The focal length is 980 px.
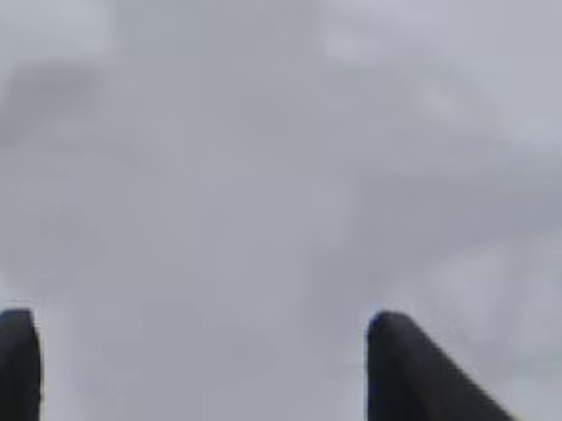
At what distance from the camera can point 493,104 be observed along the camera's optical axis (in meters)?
0.249

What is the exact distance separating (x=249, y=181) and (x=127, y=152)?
31 millimetres

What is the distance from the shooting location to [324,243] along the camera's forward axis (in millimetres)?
255

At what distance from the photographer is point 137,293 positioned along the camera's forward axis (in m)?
0.254

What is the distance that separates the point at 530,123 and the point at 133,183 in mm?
100

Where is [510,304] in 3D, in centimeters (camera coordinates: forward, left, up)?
(26.4, -5.9, -2.4)

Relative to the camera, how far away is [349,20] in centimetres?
24.0

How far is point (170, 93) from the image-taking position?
0.788 ft

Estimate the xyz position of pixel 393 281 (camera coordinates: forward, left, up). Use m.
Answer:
(0.259, -0.029, -0.018)

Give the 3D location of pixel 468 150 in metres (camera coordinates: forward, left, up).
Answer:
(0.252, -0.047, 0.015)

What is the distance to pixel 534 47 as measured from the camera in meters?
0.246

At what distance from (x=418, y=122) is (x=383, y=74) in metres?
0.015

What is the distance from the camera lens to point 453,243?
0.846ft

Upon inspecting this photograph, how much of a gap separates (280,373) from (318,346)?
0.012 m

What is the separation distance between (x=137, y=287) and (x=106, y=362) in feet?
0.072

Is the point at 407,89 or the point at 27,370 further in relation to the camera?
the point at 407,89

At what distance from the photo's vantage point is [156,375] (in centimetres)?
26.0

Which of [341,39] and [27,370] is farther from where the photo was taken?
[341,39]

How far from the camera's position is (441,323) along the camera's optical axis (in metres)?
0.264
